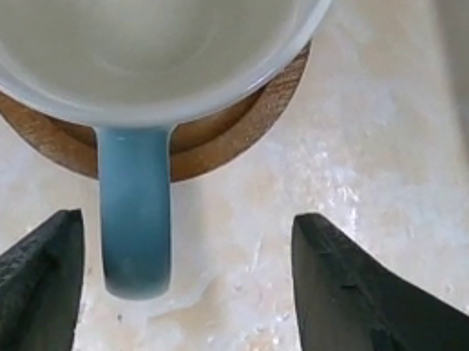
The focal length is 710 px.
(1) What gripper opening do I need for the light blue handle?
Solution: 1.2 cm
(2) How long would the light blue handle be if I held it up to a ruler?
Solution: 3.2 cm
